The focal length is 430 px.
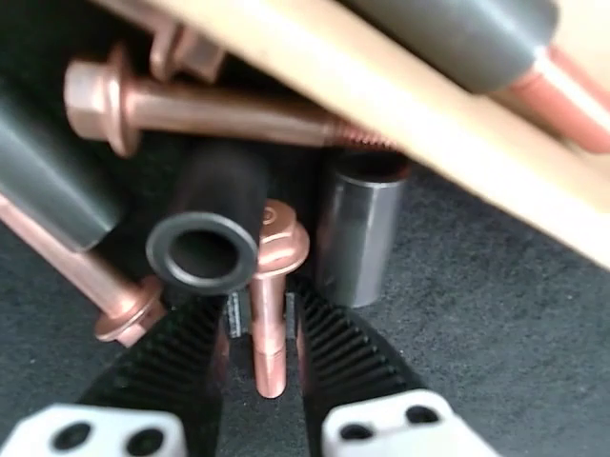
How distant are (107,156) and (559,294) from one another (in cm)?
11.5

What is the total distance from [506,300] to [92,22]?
11.3 cm

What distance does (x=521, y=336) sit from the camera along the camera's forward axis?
10.7 cm

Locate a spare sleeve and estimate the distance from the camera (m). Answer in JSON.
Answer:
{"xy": [361, 239], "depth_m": 0.099}

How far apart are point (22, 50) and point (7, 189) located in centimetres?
3.3

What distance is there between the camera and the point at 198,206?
0.084 meters

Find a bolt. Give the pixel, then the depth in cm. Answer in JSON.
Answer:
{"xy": [279, 245], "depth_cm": 10.0}

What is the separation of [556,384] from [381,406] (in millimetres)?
62

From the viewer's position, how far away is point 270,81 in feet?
0.309

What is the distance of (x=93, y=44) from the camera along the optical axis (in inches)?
3.78

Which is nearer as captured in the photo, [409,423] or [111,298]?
[409,423]

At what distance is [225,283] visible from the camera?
0.306 feet

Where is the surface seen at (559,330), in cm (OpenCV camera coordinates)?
(6.1, 2.5, 10.3)

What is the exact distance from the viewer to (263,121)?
9.1 cm

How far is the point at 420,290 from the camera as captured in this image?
4.22 inches

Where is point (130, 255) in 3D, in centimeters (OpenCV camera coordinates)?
(-5.1, 0.8, 12.5)

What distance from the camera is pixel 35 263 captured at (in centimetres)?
12.7

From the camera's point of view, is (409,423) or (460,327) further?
(460,327)
